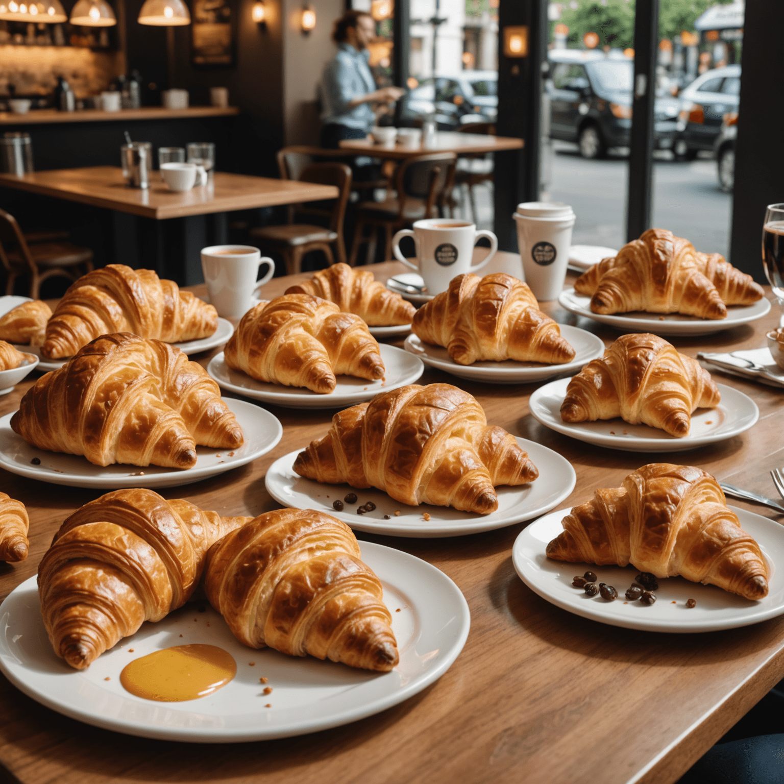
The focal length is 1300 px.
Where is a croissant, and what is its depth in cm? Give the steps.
Location: (418, 450)
Edge pixels: (311, 443), (529, 459)
Size in the image = sqrt((529 - 311)^2 + (459 - 443)^2) = 219 px
True size ≈ 16.4 cm
Distance = focal length * true size / size in the image = 1300 * 16.4 / 219 = 97.4 cm
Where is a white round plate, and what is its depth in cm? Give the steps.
Location: (441, 516)
Edge pixels: (276, 499), (570, 492)
Size in the image = sqrt((570 - 276)^2 + (499 - 492)^2) = 294 px
True size ≈ 22.0 cm
Distance = focal length * true size / size in the image = 1300 * 22.0 / 294 = 97.3 cm
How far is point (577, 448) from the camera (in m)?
1.042
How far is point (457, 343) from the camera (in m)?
1.120
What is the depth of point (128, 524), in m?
0.900
